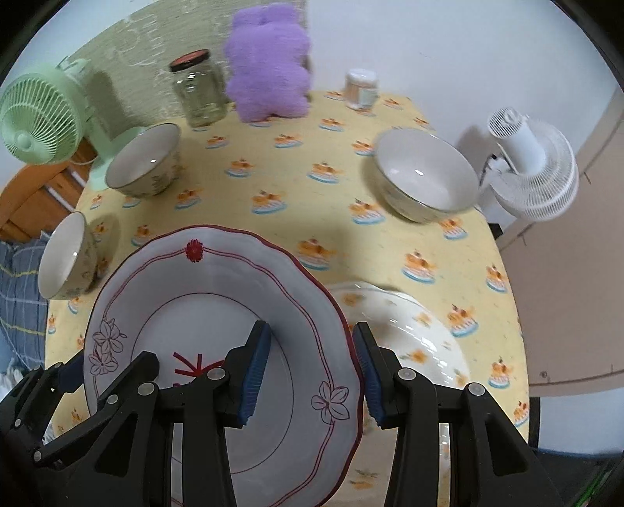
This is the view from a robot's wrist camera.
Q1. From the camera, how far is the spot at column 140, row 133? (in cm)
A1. 25 centimetres

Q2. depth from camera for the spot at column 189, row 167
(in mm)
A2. 304 millimetres

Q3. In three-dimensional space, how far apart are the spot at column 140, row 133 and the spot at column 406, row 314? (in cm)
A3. 42 centimetres

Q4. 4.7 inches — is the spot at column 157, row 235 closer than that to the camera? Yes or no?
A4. no

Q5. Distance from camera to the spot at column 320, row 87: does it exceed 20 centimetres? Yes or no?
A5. yes

